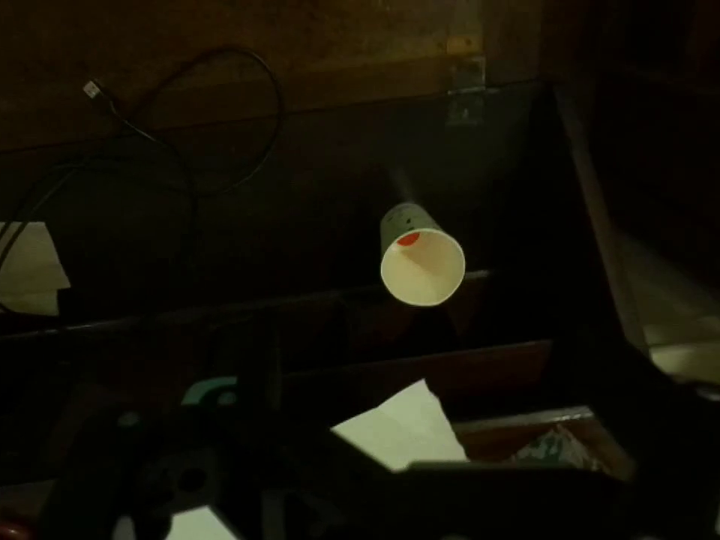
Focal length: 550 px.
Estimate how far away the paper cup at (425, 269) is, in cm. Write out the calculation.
Physical size ≈ 11.3 cm
Endpoints: (380, 225), (451, 294)
Size in the image = √((451 - 380)² + (294 - 225)²) = 99 px
Distance from the camera = focal length × physical size / size in the image = 550 × 11.3 / 99 = 62.8 cm
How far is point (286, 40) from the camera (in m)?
0.553
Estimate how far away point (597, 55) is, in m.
1.229
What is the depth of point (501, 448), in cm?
48.0
